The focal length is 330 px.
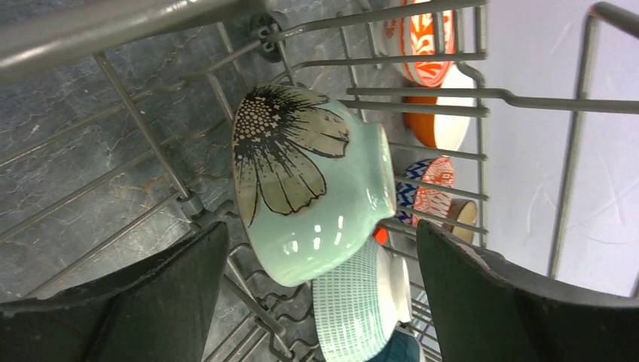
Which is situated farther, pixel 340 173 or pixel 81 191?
pixel 81 191

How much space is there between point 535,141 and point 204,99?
52.0cm

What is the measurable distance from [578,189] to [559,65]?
7.83 inches

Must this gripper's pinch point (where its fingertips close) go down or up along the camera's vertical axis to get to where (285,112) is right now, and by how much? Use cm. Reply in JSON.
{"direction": "up", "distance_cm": 5.0}

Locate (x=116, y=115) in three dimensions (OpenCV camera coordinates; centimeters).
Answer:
(-11.6, -3.7, 18.0)

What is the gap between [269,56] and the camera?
0.246 meters

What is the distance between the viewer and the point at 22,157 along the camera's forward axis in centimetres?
15.5

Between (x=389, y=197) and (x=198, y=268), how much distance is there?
0.091 meters

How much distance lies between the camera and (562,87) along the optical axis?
0.467 metres

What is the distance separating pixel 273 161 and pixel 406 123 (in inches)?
12.96

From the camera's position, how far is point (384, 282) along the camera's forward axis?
9.01 inches

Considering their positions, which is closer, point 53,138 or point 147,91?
point 53,138

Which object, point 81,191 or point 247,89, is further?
point 247,89

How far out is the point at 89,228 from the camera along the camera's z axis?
18.2 cm

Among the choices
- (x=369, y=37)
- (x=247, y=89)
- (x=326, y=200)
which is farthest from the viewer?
(x=369, y=37)

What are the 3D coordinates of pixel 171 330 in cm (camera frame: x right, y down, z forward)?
(-4.4, 4.2, 9.2)

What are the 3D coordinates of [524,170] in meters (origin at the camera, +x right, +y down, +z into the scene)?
(0.342, -0.021, 0.553)

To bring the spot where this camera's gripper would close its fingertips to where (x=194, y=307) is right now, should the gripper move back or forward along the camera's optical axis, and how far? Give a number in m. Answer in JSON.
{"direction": "back", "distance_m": 0.041}

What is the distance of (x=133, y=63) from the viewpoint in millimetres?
181

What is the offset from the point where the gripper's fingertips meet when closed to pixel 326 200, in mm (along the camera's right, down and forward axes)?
(3, -11, -8)

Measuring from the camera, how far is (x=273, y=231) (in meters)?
0.137

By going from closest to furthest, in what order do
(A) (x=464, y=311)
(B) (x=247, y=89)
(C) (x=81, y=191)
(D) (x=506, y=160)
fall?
(A) (x=464, y=311) → (C) (x=81, y=191) → (B) (x=247, y=89) → (D) (x=506, y=160)

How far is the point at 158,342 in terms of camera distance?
86 millimetres

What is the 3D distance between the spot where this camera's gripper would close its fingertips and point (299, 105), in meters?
0.056

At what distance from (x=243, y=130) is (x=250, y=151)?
0.037 ft

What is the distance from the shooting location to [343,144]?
0.151 meters

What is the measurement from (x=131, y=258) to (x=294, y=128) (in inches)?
5.59
